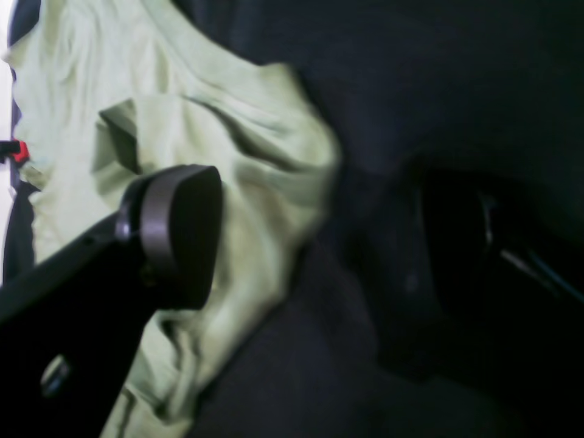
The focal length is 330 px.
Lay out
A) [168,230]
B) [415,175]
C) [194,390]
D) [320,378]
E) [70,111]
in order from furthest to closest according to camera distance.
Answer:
[70,111]
[194,390]
[320,378]
[415,175]
[168,230]

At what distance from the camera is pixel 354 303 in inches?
5.21

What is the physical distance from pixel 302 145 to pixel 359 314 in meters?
0.07

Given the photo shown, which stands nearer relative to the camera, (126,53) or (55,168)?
(126,53)

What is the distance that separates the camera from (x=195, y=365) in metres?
0.21

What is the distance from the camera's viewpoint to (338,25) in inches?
4.78

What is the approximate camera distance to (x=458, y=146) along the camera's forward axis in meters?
0.10

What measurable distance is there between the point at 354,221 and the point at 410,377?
6.1 centimetres

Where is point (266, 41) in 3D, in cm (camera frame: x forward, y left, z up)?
(14.7, 1.1, 7.8)

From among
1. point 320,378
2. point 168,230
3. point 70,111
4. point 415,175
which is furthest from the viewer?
point 70,111

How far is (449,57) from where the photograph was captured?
96mm

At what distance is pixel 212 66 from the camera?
0.17m

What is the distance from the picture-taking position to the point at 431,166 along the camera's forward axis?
0.343 feet

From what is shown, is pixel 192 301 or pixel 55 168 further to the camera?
pixel 55 168

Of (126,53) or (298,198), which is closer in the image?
(298,198)

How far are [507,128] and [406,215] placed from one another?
0.131 feet

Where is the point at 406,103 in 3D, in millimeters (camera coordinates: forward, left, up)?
(107, -38, 38)

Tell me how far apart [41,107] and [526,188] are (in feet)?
1.45

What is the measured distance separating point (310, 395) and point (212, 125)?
13.9 centimetres

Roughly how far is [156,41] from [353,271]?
182 millimetres

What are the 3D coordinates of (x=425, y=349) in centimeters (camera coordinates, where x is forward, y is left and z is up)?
(11.4, -4.7, -4.6)

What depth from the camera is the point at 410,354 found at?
0.388 feet

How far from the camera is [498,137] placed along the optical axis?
0.09m
